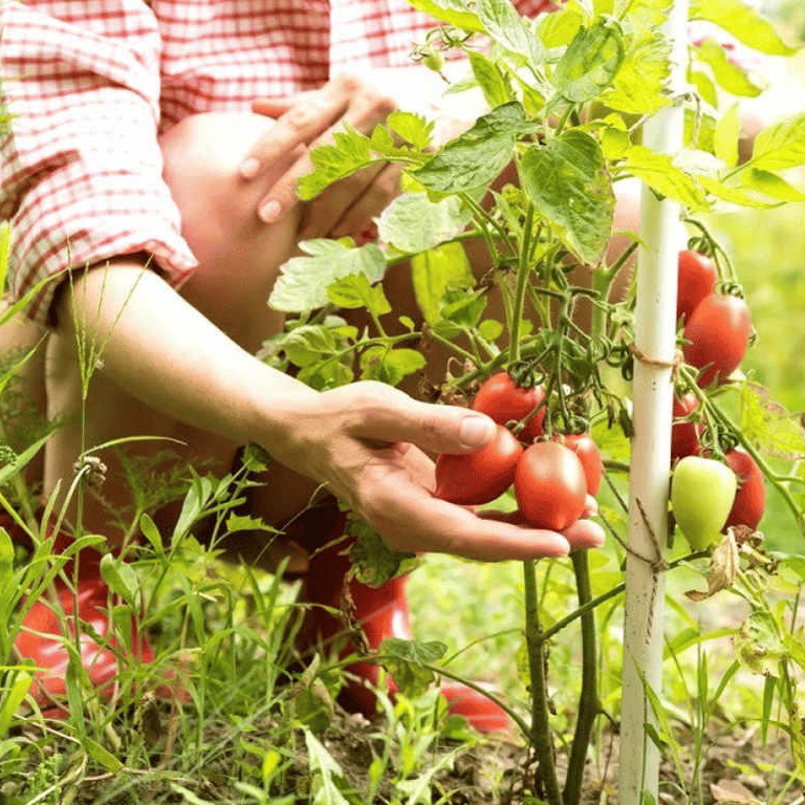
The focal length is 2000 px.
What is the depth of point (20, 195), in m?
1.385
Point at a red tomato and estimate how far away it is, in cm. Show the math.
Position in the image: (717, 336)
Endpoints: (705, 384), (726, 296)
Apparent span = sqrt((726 - 705)^2 + (384 - 296)^2) = 90 px
Actual span: about 5.3 cm
Depth = focal length * actual span / apparent span = 2000 * 5.3 / 90 = 117.8 cm
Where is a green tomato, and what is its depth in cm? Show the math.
Position in the image: (701, 499)
Endpoints: (701, 549), (702, 458)
Apparent span = sqrt((702 - 701)^2 + (549 - 458)^2) = 91 px
Actual span: about 5.0 cm
Depth = focal length * actual span / apparent span = 2000 * 5.0 / 91 = 109.9 cm
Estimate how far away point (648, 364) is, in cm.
113.6
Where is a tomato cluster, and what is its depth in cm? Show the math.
Position in the image: (717, 359)
Endpoints: (700, 253), (714, 539)
Apparent span = sqrt((714 - 700)^2 + (539 - 253)^2) = 286 px
Actual span: about 16.6 cm
Depth = focal length * actual span / apparent span = 2000 * 16.6 / 286 = 116.1 cm
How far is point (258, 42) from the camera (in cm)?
153.2
